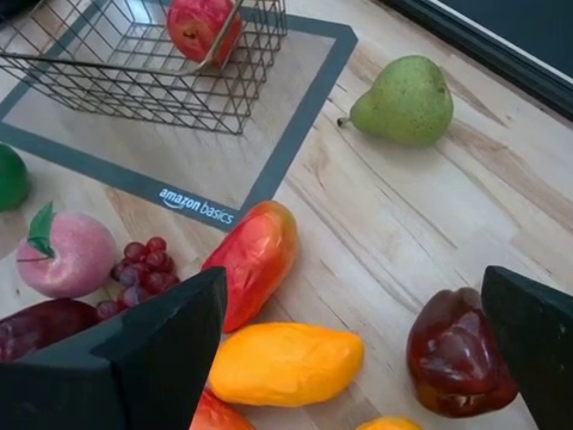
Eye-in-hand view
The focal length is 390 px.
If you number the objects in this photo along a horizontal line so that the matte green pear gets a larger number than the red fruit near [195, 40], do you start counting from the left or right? left
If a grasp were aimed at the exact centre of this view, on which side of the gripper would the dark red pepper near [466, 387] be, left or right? right
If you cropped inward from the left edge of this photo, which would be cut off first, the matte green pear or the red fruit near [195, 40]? the red fruit
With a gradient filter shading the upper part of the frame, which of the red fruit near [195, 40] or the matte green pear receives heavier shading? the red fruit
